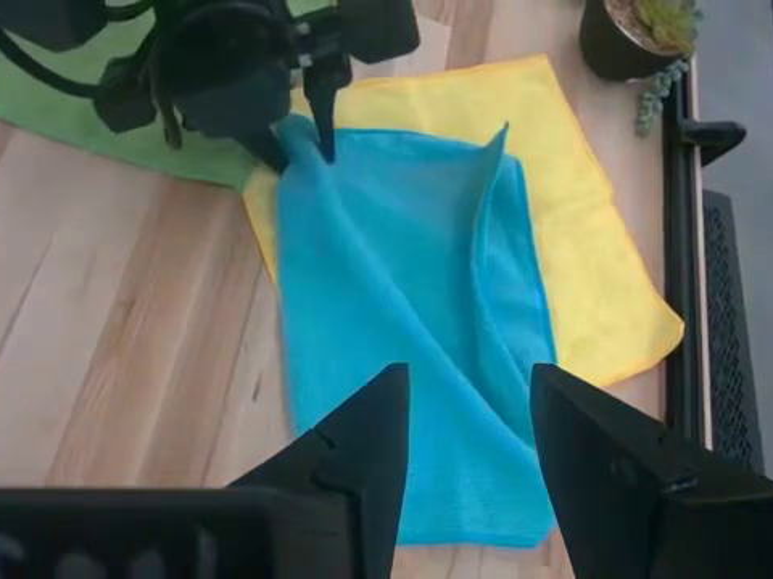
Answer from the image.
### Based on the image, should the gripper go right or left to steer clear of the turquoise towel seen at (409, 274)?
right

### left or right: which way does the yellow towel seen at (617, 324) go to reach the turquoise towel seen at (409, 274)?
left

### Would the fingertips end up beyond the yellow towel seen at (617, 324) if the gripper moved forward exactly 50cm? (Y/N)
Y

